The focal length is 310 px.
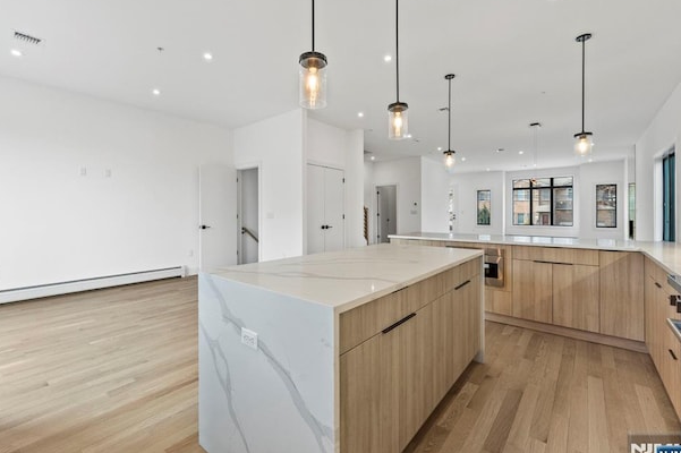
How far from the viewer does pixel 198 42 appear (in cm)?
316

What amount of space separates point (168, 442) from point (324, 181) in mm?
4687

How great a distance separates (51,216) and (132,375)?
3420mm

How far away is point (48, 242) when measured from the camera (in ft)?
14.0

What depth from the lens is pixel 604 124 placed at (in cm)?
580

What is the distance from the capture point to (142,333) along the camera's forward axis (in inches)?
120

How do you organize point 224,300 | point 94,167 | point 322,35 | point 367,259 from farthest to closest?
1. point 94,167
2. point 322,35
3. point 367,259
4. point 224,300

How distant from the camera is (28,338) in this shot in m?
2.93

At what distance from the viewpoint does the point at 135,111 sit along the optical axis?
5.06 meters

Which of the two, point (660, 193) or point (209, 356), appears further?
point (660, 193)

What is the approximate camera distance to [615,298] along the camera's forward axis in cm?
271

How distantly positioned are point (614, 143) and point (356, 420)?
30.3 ft

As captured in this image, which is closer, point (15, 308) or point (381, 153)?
point (15, 308)

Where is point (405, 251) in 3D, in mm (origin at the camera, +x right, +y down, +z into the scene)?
(494, 196, 2424)

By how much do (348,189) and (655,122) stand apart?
206 inches

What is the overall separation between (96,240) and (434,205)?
836 centimetres

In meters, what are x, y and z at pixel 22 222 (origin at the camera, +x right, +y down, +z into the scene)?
(-4.19, -0.05, 4.07)

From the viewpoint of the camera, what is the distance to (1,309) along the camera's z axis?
377cm

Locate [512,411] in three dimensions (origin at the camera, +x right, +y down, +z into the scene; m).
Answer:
(1.02, 1.10, 1.88)

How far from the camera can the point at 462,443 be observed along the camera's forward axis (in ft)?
5.33

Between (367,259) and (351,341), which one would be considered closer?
(351,341)

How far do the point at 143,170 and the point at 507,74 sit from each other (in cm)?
552

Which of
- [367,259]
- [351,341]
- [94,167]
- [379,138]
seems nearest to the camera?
[351,341]
